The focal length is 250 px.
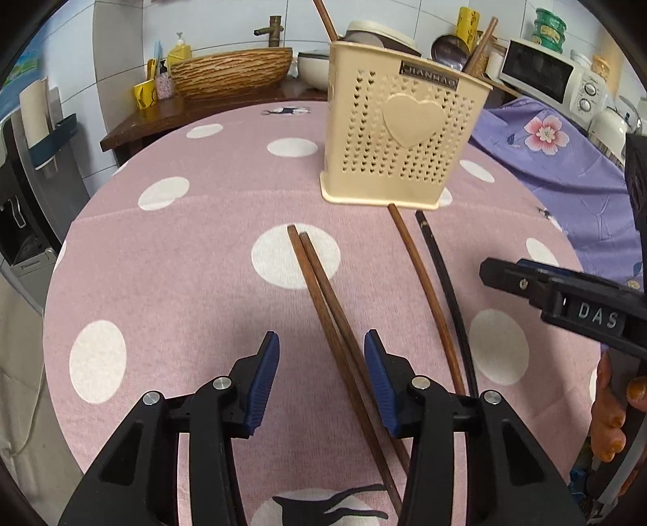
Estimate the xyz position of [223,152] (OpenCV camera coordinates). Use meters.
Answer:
(-0.142, -0.169, 0.301)

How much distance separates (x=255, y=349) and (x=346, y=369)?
58 millimetres

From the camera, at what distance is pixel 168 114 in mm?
467

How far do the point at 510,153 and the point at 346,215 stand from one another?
0.656 m

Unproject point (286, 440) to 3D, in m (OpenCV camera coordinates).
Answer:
(-0.020, 0.094, 0.114)

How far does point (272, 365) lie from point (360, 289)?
99 mm

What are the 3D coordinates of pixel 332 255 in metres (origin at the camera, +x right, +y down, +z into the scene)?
(0.008, -0.014, 0.199)

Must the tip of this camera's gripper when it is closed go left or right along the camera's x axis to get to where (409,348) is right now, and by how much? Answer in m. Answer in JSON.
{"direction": "right", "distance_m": 0.059}

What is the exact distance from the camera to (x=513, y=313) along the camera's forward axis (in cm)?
17.7

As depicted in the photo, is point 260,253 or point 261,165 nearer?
point 260,253

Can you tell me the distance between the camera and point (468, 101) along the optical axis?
5.80 inches

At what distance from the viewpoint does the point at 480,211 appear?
0.886 ft

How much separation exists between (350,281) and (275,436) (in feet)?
0.391

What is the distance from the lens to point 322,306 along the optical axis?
16.7 centimetres

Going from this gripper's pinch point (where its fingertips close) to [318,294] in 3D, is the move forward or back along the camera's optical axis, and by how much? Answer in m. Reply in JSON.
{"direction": "forward", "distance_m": 0.041}

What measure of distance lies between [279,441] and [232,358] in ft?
0.192

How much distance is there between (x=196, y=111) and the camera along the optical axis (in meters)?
0.468

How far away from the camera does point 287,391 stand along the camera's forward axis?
133 mm

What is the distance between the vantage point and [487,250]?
22.4cm

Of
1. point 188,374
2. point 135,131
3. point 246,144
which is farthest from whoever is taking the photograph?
point 135,131

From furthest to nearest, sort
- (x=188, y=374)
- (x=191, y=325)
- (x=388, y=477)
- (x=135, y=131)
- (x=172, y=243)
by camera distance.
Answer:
1. (x=135, y=131)
2. (x=172, y=243)
3. (x=191, y=325)
4. (x=188, y=374)
5. (x=388, y=477)

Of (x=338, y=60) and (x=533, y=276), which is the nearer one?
(x=533, y=276)

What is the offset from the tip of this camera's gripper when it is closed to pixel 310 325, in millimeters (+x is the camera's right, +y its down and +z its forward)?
(-8, 0, 30)

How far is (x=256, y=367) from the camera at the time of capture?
86 millimetres

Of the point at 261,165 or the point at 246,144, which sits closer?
the point at 261,165

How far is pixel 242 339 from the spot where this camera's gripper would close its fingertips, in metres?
0.056

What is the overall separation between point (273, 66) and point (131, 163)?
1.529 ft
